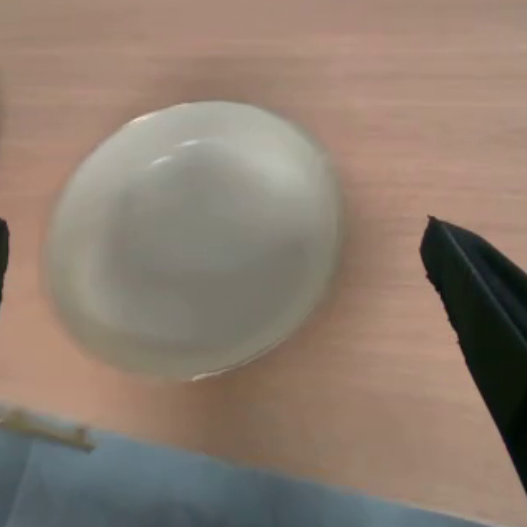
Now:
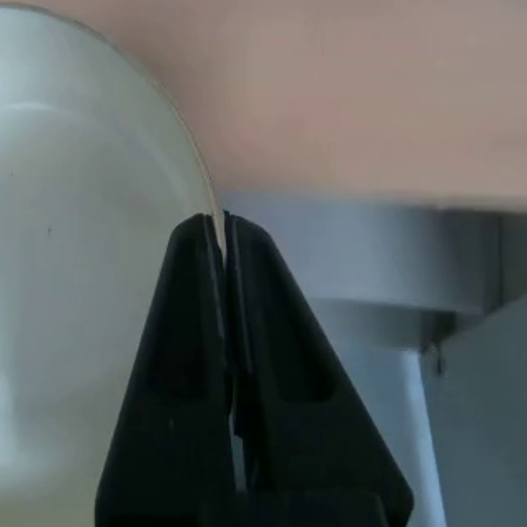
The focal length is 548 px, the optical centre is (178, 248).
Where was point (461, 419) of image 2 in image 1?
out of view
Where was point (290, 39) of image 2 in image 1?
[386, 306]
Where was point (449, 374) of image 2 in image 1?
out of view
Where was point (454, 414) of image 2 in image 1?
out of view
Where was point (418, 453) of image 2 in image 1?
out of view
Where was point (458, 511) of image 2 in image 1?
out of view
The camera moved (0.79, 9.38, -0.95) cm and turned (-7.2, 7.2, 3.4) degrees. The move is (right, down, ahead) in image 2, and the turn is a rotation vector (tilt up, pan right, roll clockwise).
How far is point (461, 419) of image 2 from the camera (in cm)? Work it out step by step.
Match in image 1: out of view, so can't triangulate
Depth ≈ 61.2 cm
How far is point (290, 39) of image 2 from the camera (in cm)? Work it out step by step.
Match in image 1: (386, 306)
Lens distortion: small
Without the rotation = (386, 306) rotated by (7.2, -7.2, -3.4) degrees = (311, 226)
Disparity in y = 226 - 39 = 187 px
Pixels from centre = 226 - 248 = -22 px
Depth = (focal length · move down - pixels from centre · move ahead) / disparity = (548 · 9.38 - (-22) · (-0.95)) / 187 = (5140.24 - 20.9) / 187 = 5119.34 / 187 = 27.4 cm
